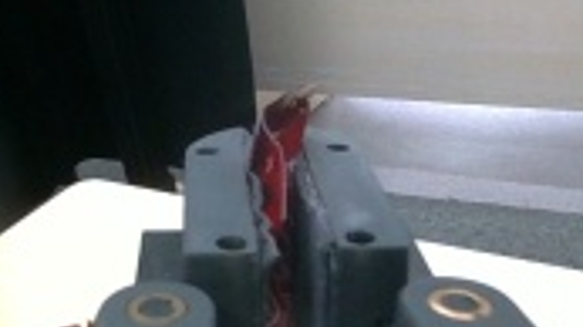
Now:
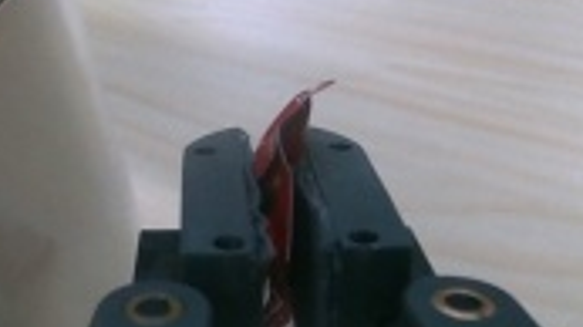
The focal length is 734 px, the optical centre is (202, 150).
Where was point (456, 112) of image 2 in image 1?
out of view
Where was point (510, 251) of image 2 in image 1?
out of view
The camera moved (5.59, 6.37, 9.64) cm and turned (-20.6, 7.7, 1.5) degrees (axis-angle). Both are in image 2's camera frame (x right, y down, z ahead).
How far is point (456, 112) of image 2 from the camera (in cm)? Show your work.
In image 1: out of view, so can't triangulate
Depth: about 27.5 cm
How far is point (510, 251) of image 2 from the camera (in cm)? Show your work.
In image 1: out of view, so can't triangulate
Depth: about 23.2 cm
